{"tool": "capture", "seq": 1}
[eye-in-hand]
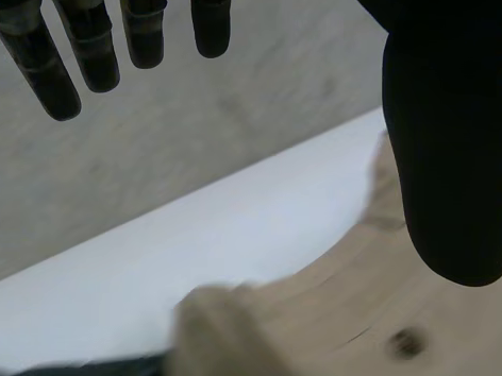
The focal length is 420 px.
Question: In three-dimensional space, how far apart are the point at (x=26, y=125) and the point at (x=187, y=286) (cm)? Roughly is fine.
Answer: ~36 centimeters.

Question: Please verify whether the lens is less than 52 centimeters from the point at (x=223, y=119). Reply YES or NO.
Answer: NO.

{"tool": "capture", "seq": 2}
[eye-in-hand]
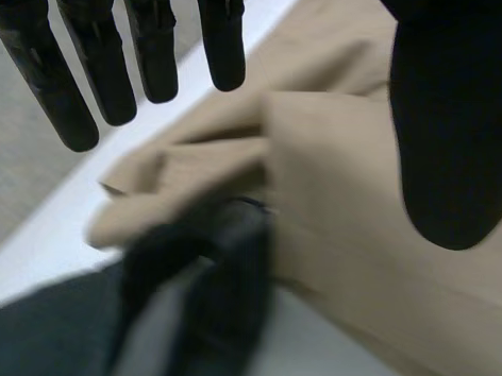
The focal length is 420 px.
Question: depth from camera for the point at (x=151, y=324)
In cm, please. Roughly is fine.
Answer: ~21 centimeters.

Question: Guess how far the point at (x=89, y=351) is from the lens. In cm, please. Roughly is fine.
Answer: ~24 centimeters.

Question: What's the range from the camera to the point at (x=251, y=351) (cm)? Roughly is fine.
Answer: ~21 centimeters.

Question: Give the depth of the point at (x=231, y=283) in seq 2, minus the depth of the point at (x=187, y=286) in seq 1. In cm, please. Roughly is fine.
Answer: -20 centimeters.

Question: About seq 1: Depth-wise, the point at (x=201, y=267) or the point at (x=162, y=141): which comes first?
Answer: The point at (x=201, y=267).

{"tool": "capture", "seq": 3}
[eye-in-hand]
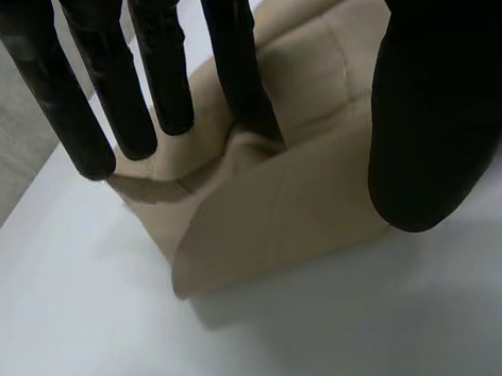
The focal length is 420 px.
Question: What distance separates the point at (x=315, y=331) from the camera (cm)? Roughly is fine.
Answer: ~14 centimeters.

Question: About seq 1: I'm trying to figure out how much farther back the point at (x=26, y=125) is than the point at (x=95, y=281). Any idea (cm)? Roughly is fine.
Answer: ~9 centimeters.

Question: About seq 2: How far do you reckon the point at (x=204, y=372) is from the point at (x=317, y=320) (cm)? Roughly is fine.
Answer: ~6 centimeters.

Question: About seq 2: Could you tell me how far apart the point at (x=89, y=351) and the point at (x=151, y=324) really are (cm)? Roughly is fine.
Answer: ~7 centimeters.

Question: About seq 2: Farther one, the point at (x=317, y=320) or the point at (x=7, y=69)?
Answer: The point at (x=7, y=69).

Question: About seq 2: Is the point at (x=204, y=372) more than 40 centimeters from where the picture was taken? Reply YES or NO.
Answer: NO.

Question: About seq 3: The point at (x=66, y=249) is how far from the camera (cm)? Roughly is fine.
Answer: ~32 centimeters.

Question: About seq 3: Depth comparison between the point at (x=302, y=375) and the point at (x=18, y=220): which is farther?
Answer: The point at (x=18, y=220).

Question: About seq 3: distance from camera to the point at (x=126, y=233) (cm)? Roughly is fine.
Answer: ~27 centimeters.

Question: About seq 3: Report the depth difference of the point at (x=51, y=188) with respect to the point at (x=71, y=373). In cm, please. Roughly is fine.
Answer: ~24 centimeters.

